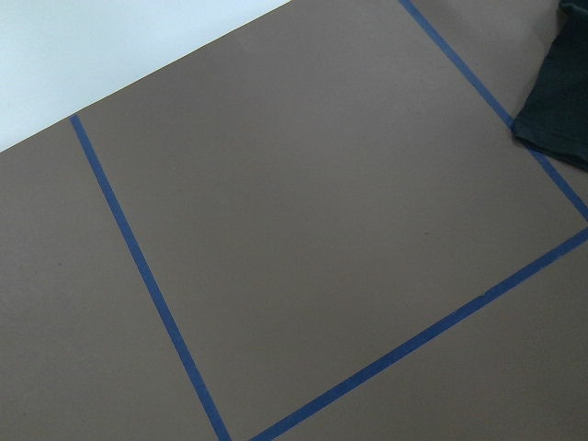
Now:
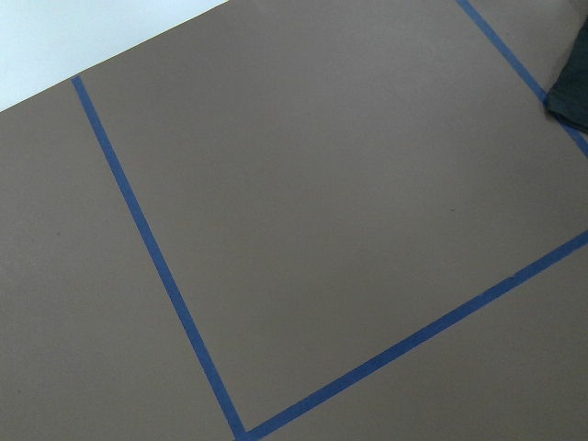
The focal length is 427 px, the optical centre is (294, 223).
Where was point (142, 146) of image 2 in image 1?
[136, 179]
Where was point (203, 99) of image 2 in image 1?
[192, 134]
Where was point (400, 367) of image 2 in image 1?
[379, 383]
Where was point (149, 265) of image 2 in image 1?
[143, 291]
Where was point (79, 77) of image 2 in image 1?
[77, 116]
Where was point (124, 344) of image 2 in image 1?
[121, 366]
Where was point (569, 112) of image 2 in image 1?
[535, 137]
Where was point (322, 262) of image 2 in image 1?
[305, 285]
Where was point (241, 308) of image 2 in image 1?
[229, 330]
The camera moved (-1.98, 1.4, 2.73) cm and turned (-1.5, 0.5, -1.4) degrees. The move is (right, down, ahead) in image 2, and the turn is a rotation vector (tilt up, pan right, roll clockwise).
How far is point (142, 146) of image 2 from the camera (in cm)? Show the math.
In image 1: (136, 179)
Lens distortion: small
Without the rotation = (136, 179) rotated by (1.5, -0.5, 1.4) degrees = (133, 164)
Disparity in y = 164 - 146 = 18 px
Pixels from centre = 164 - 223 = -59 px
Depth = (focal length * move down - pixels from centre * move ahead) / disparity = (427 * 1.4 - (-59) * 2.73) / 18 = (597.8 - (-161.07)) / 18 = 758.87 / 18 = 42.2 cm
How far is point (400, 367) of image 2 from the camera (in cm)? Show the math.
In image 1: (379, 383)
Lens distortion: small
Without the rotation = (379, 383) rotated by (1.5, -0.5, 1.4) degrees = (371, 372)
Disparity in x = 371 - 400 = -29 px
Pixels from centre = 371 - 294 = 77 px
Depth = (focal length * move right - pixels from centre * move ahead) / disparity = (427 * (-1.98) - 77 * 2.73) / (-29) = (-845.46 - 210.21) / (-29) = -1055.67 / (-29) = 36.4 cm
